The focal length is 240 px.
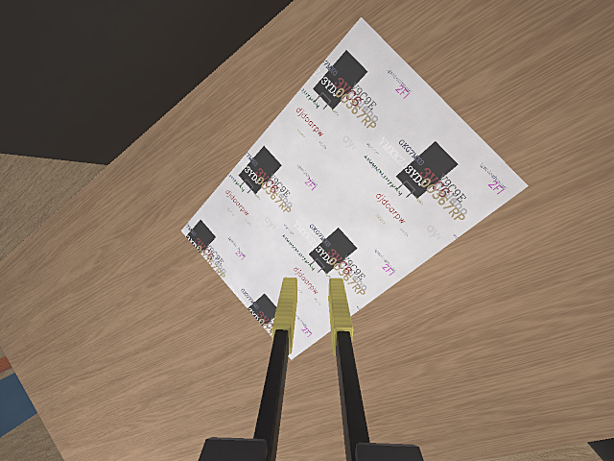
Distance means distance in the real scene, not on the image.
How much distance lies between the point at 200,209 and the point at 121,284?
7.04 inches

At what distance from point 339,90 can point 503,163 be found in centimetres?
16.0

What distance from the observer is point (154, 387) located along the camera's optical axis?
353 millimetres

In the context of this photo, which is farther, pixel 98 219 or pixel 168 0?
pixel 168 0

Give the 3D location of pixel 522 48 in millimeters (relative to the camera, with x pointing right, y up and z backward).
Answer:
(173, 146, -191)

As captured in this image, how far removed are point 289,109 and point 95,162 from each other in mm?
864

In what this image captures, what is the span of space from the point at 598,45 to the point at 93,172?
1.948m

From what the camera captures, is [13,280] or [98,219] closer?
[98,219]

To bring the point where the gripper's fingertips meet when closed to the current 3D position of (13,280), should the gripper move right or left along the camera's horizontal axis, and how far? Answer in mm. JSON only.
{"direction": "left", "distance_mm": 498}

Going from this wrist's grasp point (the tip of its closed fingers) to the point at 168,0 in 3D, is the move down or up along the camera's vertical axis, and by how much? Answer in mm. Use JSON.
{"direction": "up", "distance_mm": 481}

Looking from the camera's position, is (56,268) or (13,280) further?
(13,280)

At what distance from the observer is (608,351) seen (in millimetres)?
206

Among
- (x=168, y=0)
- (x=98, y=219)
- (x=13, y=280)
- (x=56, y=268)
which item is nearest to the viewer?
(x=98, y=219)

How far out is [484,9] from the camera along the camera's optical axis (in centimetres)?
19.3

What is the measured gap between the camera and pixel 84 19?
425 millimetres

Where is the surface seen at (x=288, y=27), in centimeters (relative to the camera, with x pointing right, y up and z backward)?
(-1.8, 19.9, -23.3)

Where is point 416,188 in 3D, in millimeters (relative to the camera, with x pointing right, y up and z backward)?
(104, 40, -225)

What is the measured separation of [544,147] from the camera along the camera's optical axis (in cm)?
19.6

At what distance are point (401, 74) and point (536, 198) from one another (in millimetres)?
159

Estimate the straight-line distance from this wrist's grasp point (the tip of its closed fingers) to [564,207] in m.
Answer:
0.227

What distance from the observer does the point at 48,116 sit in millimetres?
555

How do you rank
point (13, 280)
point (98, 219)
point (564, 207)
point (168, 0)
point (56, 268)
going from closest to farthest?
point (564, 207) < point (98, 219) < point (56, 268) < point (13, 280) < point (168, 0)

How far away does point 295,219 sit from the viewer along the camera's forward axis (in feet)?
0.851

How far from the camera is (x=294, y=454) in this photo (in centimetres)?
30.7

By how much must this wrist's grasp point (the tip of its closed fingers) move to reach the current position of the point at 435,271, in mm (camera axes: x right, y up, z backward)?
(122, -6, -93)

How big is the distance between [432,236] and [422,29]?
0.599 feet

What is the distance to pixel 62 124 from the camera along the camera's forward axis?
59.2 centimetres
